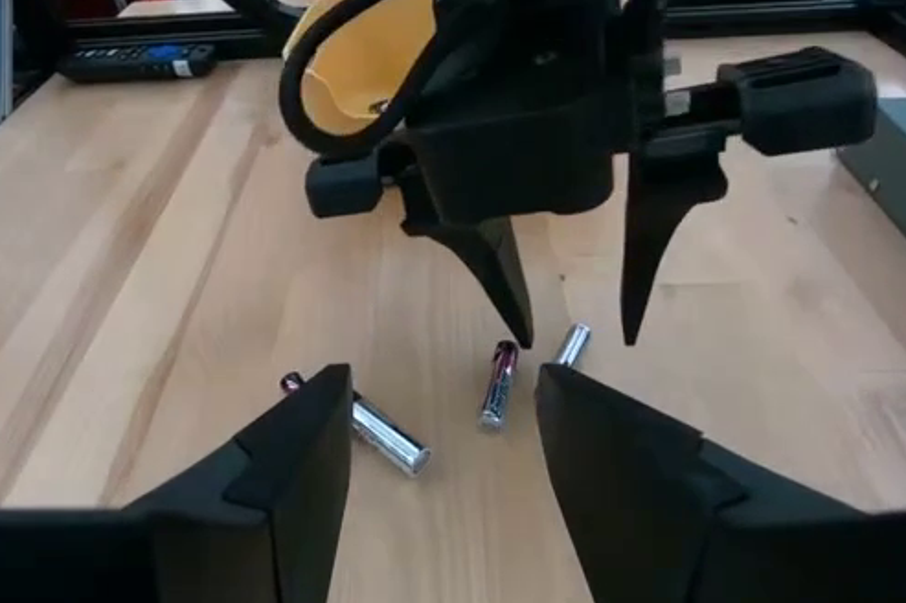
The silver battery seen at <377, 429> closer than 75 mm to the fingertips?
no
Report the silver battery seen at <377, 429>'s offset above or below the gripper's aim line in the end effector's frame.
down by 79 mm
